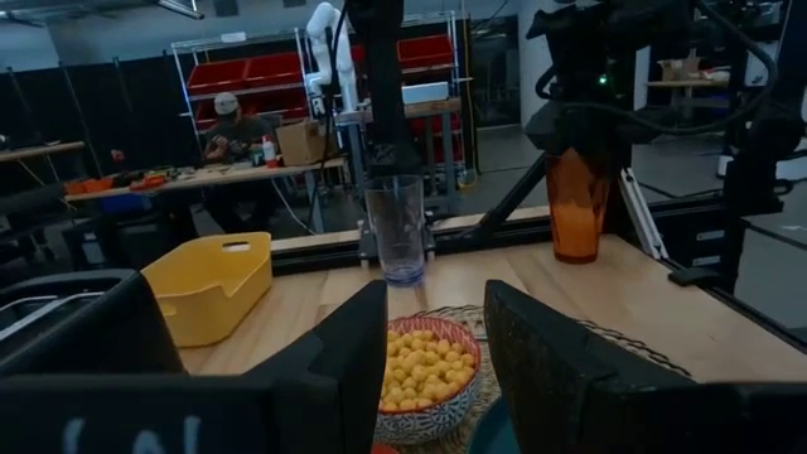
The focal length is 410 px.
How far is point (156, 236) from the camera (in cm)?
252.3
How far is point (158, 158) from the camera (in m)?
3.623
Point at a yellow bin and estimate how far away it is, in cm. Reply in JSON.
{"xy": [222, 290], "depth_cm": 48.7}
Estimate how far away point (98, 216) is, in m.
2.645
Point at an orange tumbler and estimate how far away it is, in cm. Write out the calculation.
Pixel: (578, 183)
Opposite edges: (550, 206), (605, 206)
Apparent size = 605 − 550 = 55 px
Actual size ≈ 7.4 cm
Depth = focal length × actual size ÷ apparent size = 410 × 7.4 ÷ 55 = 55.2 cm
